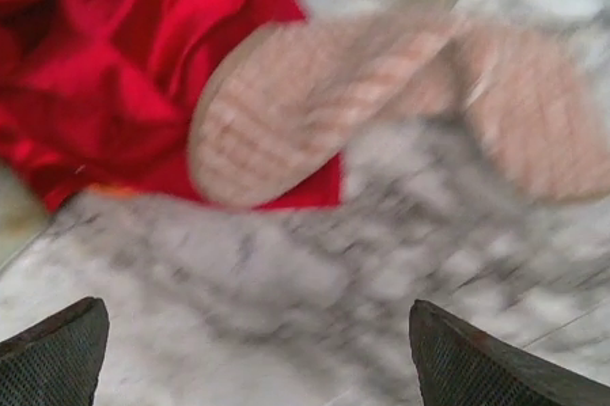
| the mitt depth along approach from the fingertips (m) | 0.148 |
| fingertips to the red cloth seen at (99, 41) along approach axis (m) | 0.207 |
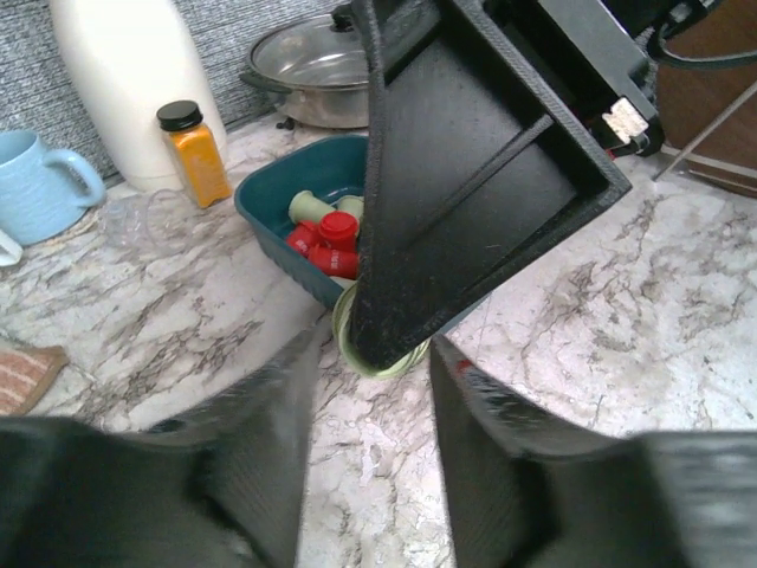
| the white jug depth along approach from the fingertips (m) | 0.363 |
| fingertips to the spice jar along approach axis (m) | 0.328 |
